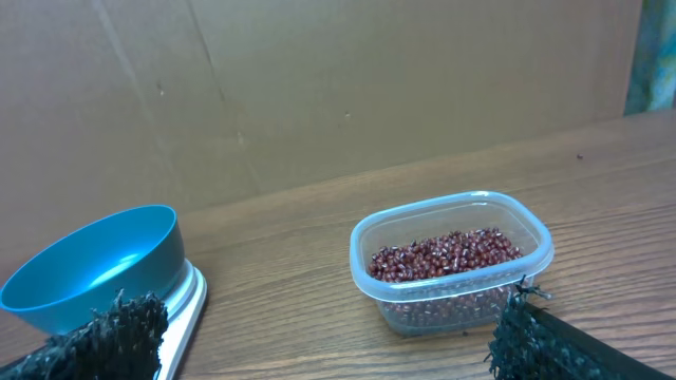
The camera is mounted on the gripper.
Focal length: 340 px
### Is the claim 'the scale @ <186, 296> is not on the right side of the photo' correct?
Yes.

### Is the strip of image to the left of the bowl @ <456, 301> narrower than the strip to its right?
No.

